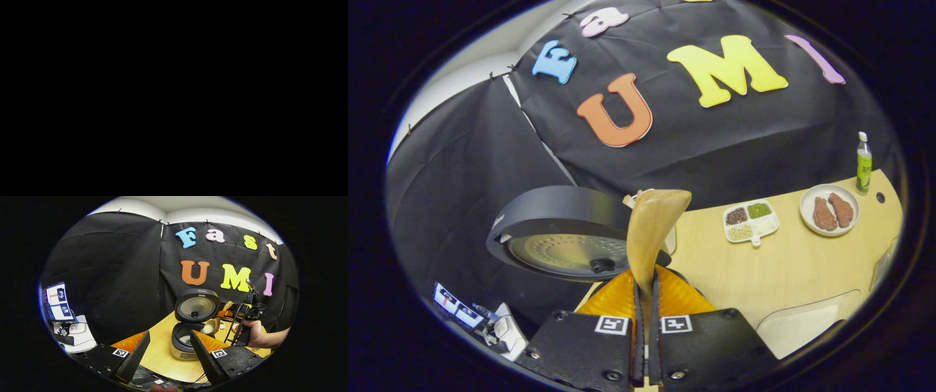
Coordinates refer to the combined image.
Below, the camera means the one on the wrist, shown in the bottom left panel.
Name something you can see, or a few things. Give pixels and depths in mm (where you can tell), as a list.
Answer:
- rice cooker (182, 342): 315 mm
- table (159, 356): 334 mm
- wooden spoon (211, 326)

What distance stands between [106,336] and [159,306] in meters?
0.758

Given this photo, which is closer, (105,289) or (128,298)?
(105,289)

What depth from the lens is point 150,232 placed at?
71.6 centimetres

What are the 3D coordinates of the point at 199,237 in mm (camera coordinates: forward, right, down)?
(724, 295, -735)

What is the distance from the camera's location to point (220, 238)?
24.07 inches

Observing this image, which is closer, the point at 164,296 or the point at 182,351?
the point at 182,351

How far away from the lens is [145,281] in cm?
86.4

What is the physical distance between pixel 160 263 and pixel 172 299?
501 mm

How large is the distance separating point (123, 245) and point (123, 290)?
0.481 metres

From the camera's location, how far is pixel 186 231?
2.447 feet

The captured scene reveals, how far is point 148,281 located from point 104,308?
55.2 centimetres

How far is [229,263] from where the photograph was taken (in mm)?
664

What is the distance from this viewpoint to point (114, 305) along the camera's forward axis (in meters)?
0.668

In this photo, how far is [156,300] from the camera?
1004 millimetres

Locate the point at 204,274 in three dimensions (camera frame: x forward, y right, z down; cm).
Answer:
(78.9, 31.1, -22.6)

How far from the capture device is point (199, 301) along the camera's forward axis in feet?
1.223

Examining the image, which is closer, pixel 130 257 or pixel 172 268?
pixel 130 257
